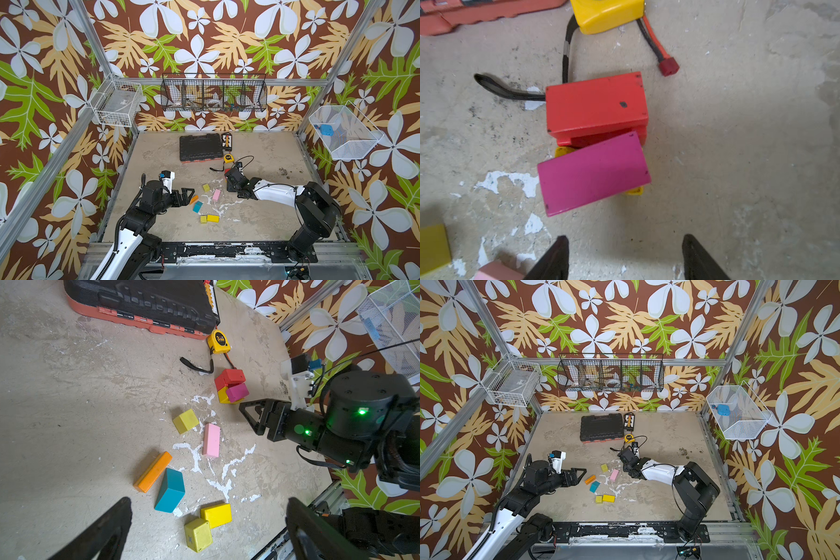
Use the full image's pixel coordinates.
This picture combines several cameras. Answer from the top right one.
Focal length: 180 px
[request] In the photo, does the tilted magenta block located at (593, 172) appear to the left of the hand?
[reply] yep
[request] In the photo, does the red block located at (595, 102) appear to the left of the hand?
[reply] yep
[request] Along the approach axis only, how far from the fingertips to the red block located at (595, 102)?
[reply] 4cm
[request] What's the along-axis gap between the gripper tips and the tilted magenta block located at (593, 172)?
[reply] 2cm
